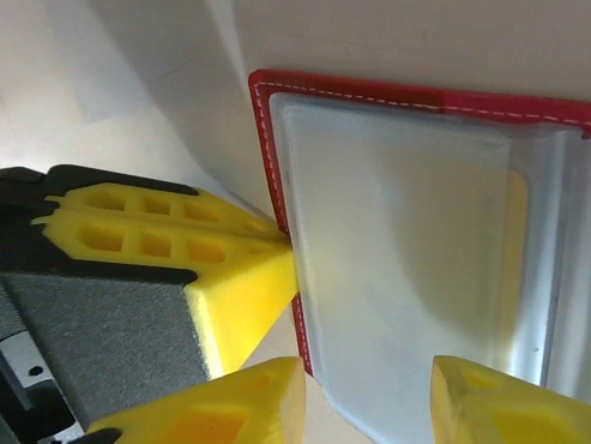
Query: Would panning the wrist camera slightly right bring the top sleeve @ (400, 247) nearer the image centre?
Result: yes
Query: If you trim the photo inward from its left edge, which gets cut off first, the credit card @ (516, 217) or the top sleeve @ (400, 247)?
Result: the top sleeve
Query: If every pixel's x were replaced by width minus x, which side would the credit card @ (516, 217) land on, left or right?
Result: left
